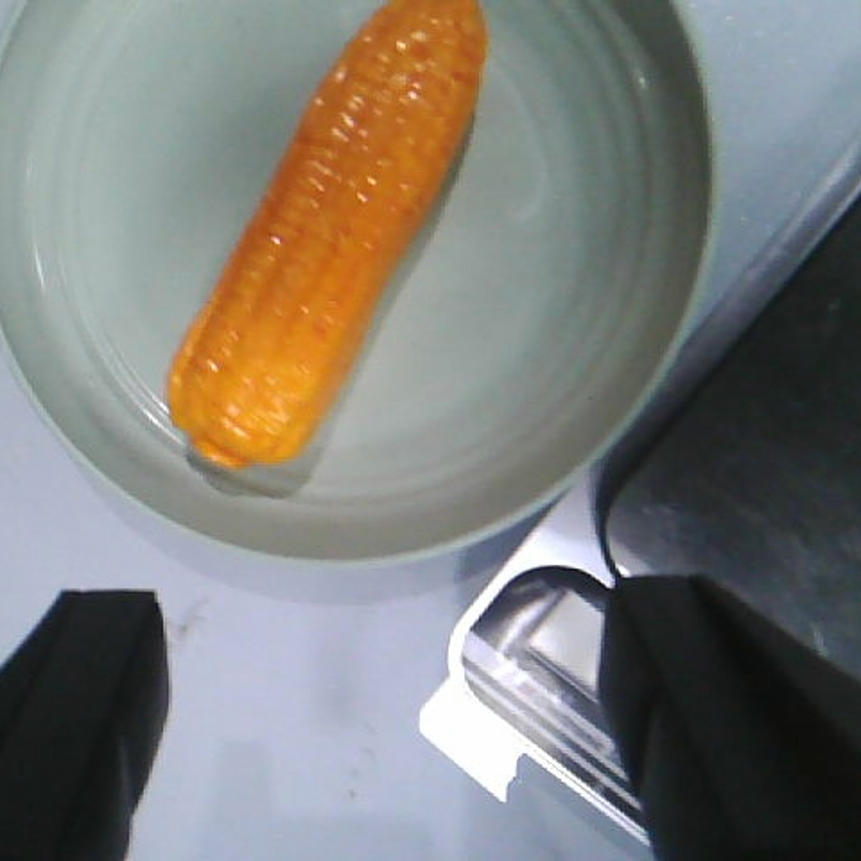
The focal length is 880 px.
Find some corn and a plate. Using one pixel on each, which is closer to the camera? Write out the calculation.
Corn: pixel (266, 357), depth ≈ 22.0 cm
Plate: pixel (139, 117), depth ≈ 25.5 cm
Comparison: 22.0 < 25.5
Closer to the camera: corn
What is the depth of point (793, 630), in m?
0.214
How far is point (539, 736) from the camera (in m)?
0.242
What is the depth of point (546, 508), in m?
0.237
